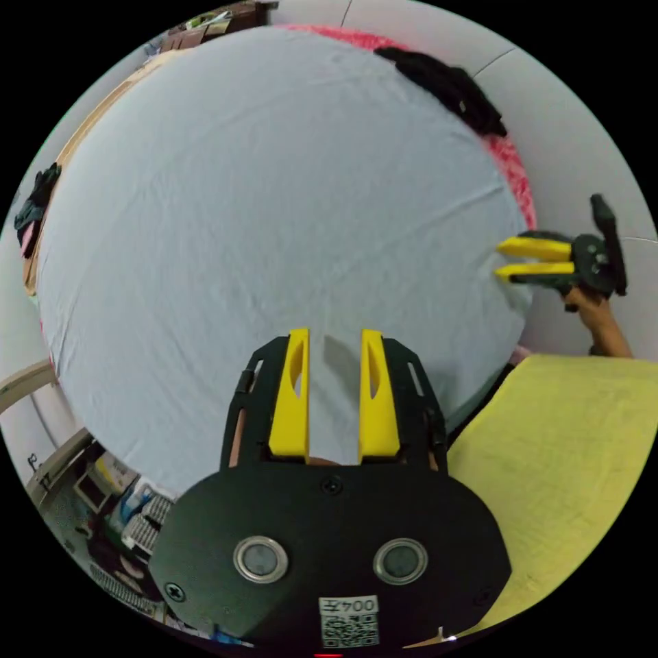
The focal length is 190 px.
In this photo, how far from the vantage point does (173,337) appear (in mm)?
171

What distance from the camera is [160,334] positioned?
0.550 ft

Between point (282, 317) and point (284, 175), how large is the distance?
162 mm

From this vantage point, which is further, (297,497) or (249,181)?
(249,181)

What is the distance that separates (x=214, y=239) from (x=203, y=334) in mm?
101

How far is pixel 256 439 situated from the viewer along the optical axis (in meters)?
0.063

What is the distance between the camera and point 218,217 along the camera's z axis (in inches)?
6.43

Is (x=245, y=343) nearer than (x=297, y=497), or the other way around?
(x=297, y=497)

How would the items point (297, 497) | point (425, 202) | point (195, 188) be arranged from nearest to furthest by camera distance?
point (297, 497) < point (195, 188) < point (425, 202)

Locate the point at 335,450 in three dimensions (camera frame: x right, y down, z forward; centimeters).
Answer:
(0.4, 14.8, 22.8)

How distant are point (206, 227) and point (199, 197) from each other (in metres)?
0.043

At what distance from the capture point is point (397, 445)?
6.3cm

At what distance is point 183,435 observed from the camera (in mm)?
192

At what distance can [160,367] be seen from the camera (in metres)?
0.172

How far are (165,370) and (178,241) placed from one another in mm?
146

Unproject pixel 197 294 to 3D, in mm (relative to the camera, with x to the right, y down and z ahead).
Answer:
(-140, -44, 171)

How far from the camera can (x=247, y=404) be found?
0.075 metres

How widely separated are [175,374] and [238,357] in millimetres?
85

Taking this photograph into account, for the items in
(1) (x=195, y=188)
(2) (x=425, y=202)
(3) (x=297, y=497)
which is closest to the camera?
(3) (x=297, y=497)

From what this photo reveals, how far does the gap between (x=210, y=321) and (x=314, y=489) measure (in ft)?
0.620

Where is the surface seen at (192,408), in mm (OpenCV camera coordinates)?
(-168, 86, 187)

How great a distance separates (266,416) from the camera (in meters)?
0.072
